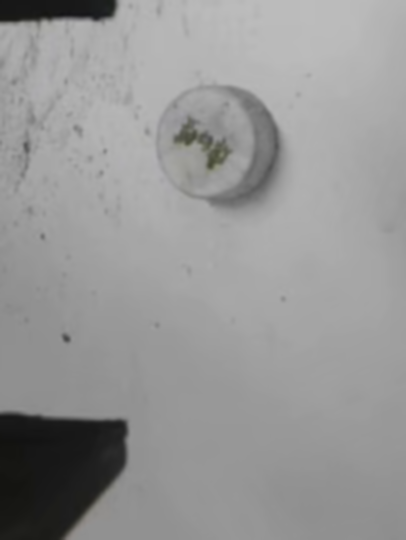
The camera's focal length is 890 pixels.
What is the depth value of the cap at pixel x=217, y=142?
roughly 0.220 m
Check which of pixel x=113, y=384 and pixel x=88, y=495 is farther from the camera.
pixel x=113, y=384
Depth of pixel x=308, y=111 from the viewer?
roughly 0.221 m
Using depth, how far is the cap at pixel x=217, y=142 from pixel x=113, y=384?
roughly 0.077 m
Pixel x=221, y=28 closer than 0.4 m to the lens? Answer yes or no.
yes
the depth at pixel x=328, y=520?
roughly 0.227 m
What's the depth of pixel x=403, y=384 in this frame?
roughly 0.216 m
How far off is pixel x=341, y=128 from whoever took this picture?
roughly 0.217 m
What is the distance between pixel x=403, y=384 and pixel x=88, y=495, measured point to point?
roughly 0.125 m
